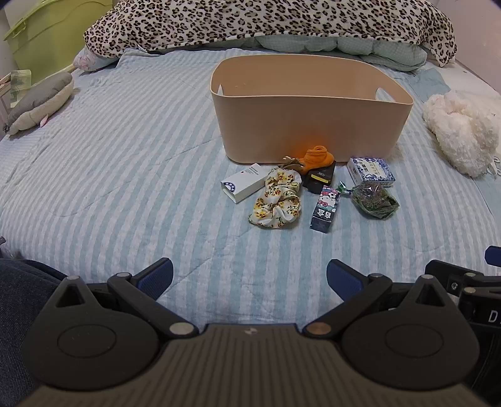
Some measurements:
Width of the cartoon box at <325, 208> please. roughly 24 mm
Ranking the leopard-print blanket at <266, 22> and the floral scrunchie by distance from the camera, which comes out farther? The farther one is the leopard-print blanket.
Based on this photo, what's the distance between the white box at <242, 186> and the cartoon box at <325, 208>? About 105 mm.
